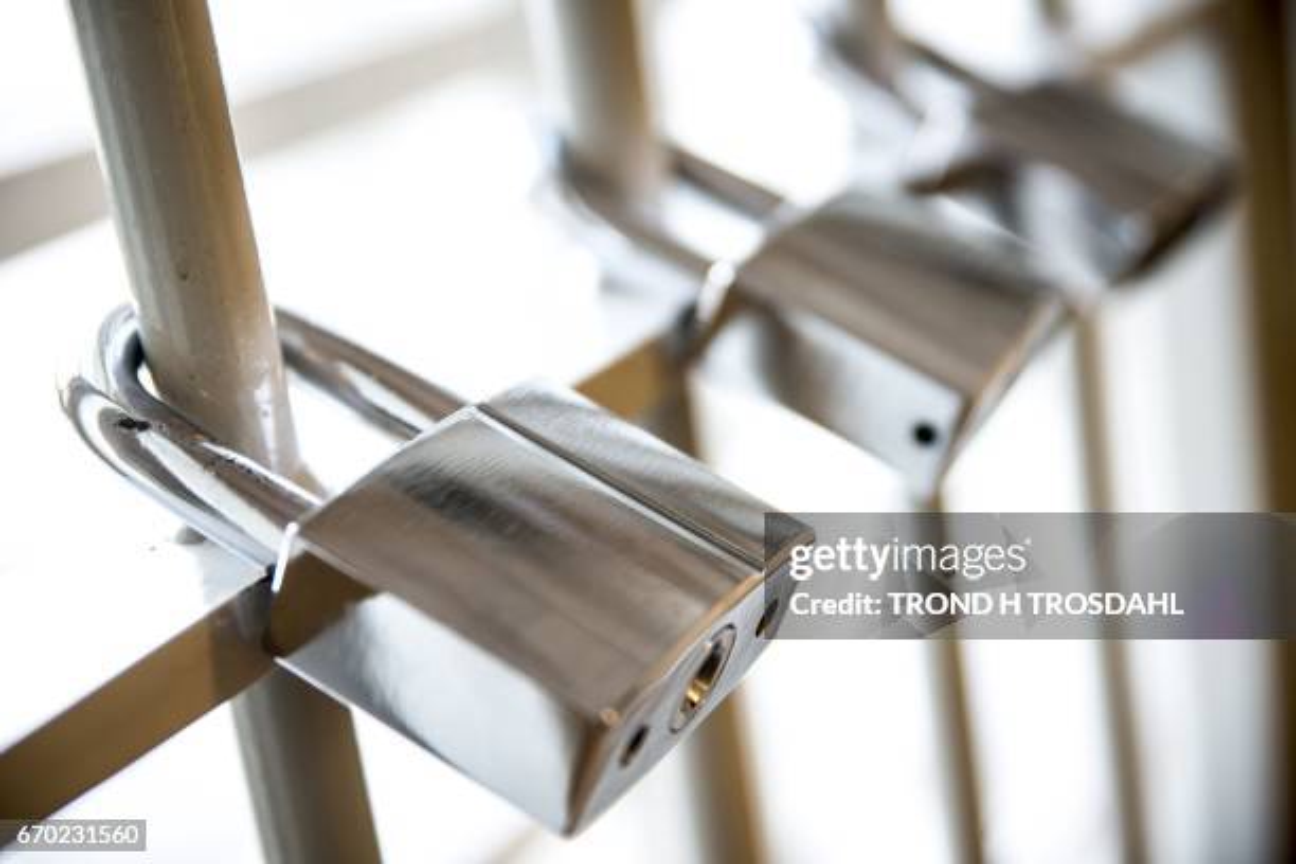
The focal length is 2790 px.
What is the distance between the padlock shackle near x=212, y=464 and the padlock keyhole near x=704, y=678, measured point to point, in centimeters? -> About 7.2 cm, straight-line.
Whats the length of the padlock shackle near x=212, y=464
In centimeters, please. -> About 5.1 cm.
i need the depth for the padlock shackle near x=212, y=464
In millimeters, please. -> About 376 mm from the camera.
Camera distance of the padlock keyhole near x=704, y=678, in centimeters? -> 37.8 cm.
